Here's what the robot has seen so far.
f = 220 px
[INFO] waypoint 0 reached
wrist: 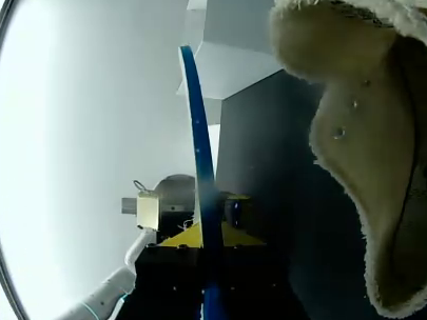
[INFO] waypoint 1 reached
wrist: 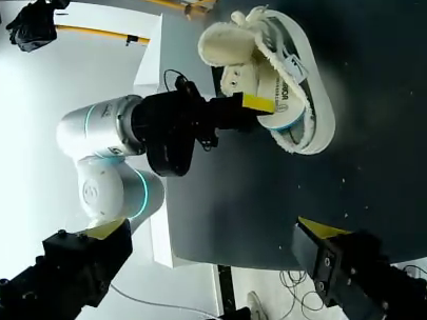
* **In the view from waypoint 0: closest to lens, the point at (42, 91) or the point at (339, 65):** the point at (339, 65)
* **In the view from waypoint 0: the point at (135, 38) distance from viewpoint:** 1247 mm
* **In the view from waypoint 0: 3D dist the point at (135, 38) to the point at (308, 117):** 1389 mm
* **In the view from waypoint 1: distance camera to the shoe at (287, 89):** 250 mm
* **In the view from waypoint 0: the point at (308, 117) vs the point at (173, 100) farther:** the point at (173, 100)
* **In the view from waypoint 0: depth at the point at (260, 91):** 398 mm
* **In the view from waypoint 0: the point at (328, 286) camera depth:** 199 mm
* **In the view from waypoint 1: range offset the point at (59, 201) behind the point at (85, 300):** 1139 mm
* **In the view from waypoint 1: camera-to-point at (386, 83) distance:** 178 mm
